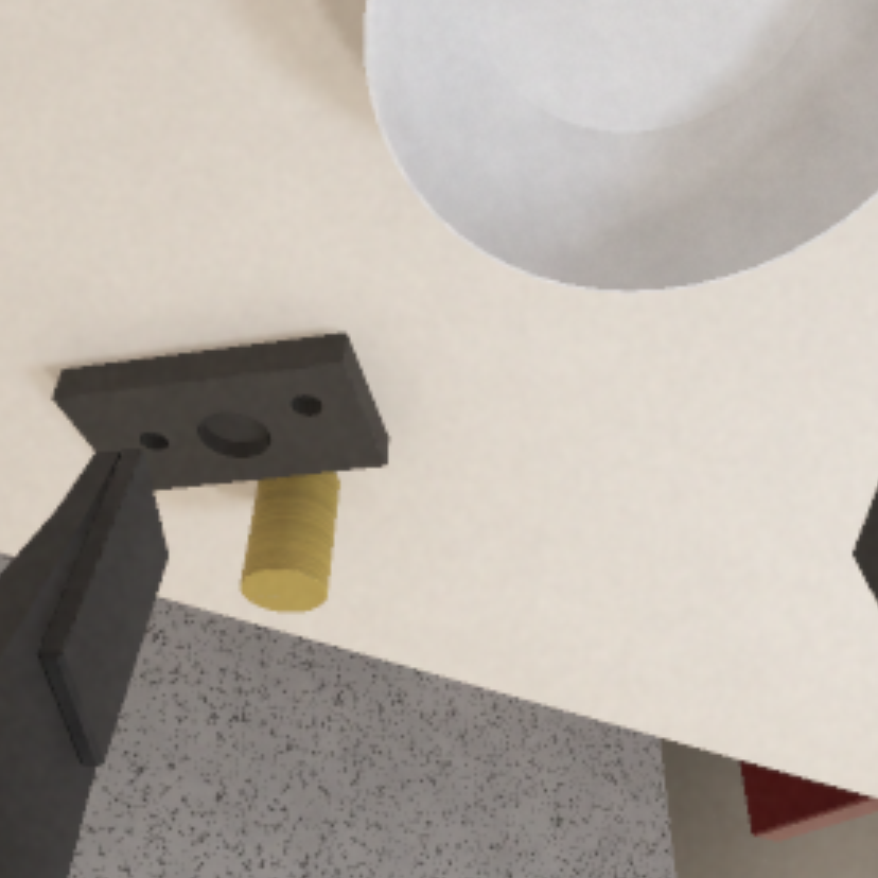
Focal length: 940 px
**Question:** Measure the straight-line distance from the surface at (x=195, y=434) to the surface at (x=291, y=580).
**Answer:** 6.2 cm

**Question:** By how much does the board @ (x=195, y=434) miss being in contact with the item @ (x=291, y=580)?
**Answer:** 0.4 cm

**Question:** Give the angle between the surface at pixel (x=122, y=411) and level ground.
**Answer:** 0°

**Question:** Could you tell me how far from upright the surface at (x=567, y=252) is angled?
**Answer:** 10°

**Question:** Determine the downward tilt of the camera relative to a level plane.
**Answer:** 39°

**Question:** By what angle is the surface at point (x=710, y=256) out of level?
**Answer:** 83°

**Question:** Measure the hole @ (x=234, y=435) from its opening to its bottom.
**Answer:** 0.7 cm

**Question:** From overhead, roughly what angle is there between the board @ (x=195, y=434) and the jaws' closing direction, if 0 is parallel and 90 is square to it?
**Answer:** 12°

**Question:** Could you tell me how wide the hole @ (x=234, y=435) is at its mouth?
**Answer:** 2.6 cm

